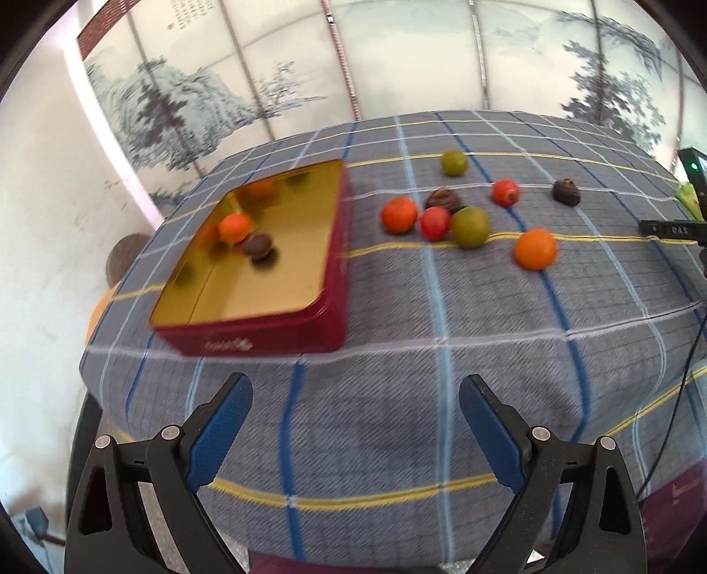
Prompt: The surface at <333, 186> is it farther from camera than the surface at <390, 307>?
(A) No
(B) Yes
Response: B

Prompt: What's the depth of the surface at <197, 385> in this frame?
(A) 0.204m
(B) 0.112m
Response: A

Prompt: I'd like the distance from the camera to the surface at <385, 181>.
(A) 0.342m
(B) 0.224m
Response: A

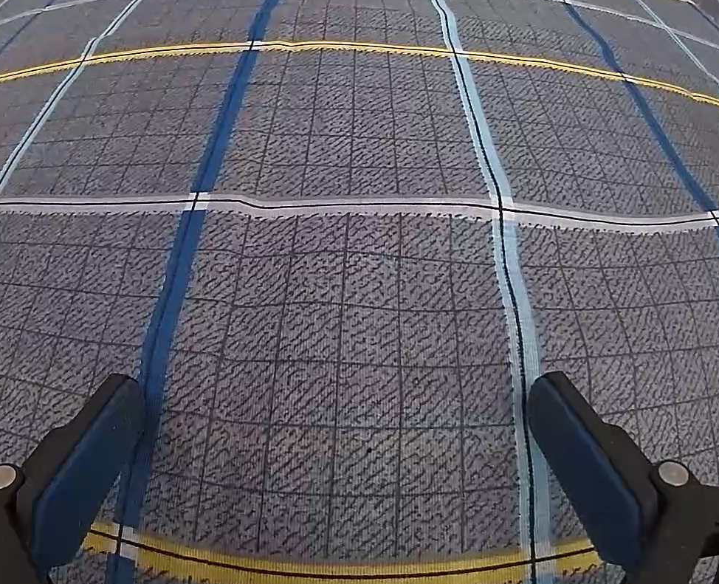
Prompt: The surface at <100, 48> is it farther from camera than the surface at <432, 524>?
(A) Yes
(B) No
Response: A

Prompt: What's the depth of the surface at <528, 404> in this frame?
(A) 0.111m
(B) 0.051m
Response: A

Prompt: I'd like the distance from the camera to the surface at <196, 2>.
(A) 0.344m
(B) 0.236m
Response: B

